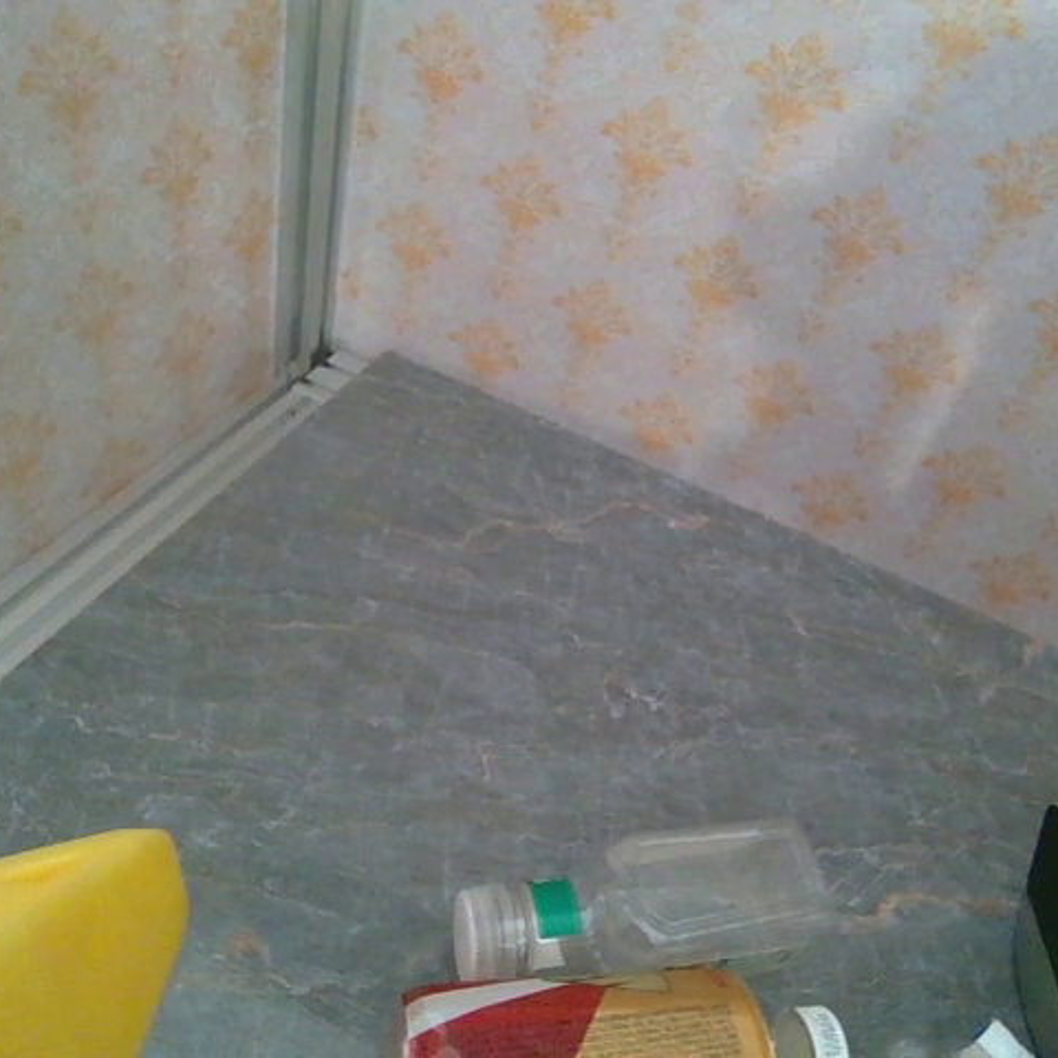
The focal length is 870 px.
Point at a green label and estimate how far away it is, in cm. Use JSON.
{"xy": [552, 893], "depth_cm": 36.0}
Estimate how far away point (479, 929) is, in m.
0.345
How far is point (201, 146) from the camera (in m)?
0.507
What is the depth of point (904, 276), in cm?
53.7
